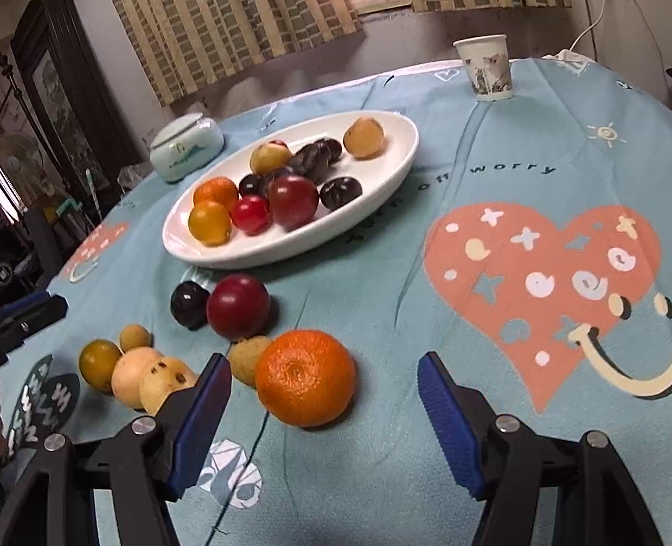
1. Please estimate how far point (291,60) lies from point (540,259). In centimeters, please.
About 115.0 centimeters
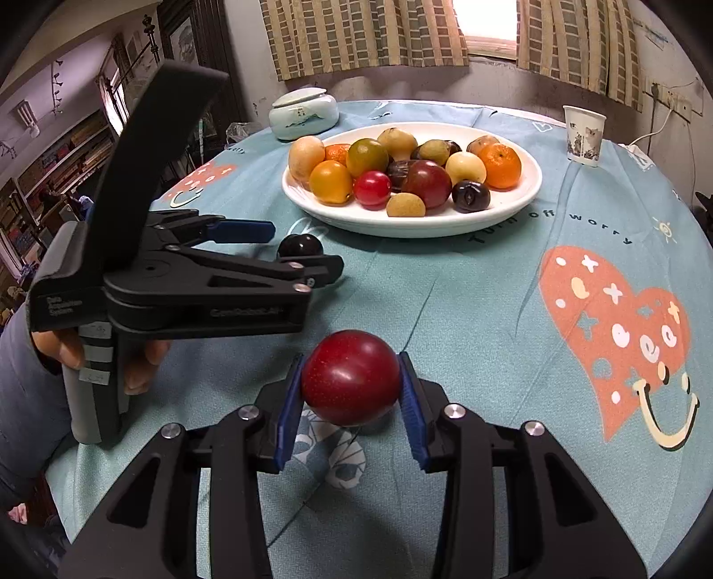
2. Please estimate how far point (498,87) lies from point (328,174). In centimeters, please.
About 96.5 centimeters
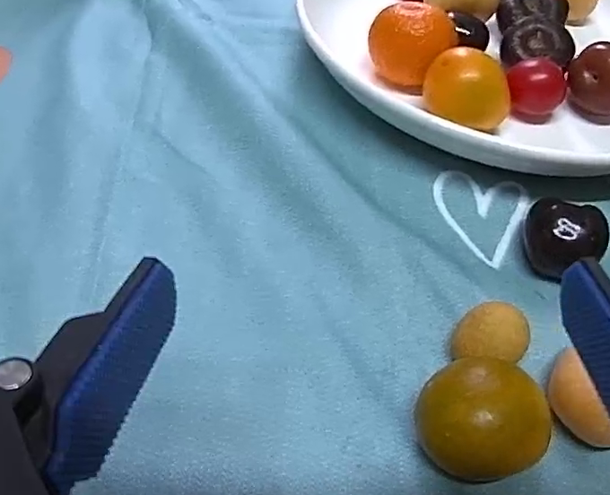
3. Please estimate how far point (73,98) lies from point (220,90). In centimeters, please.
About 7.8 centimeters
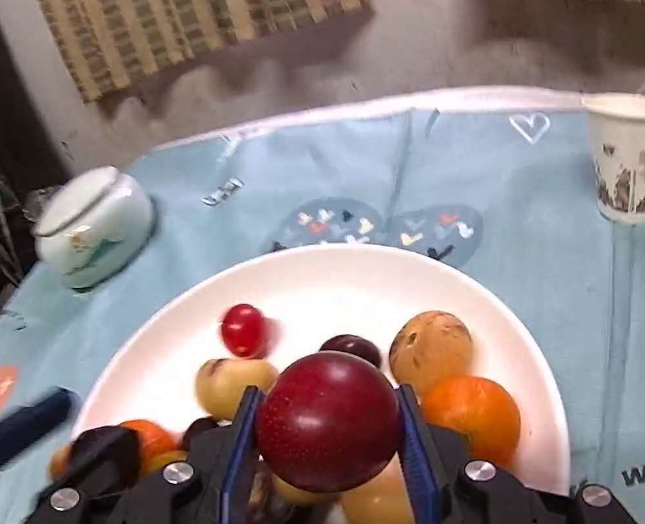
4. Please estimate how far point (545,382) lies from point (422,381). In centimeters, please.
About 5.4 centimeters
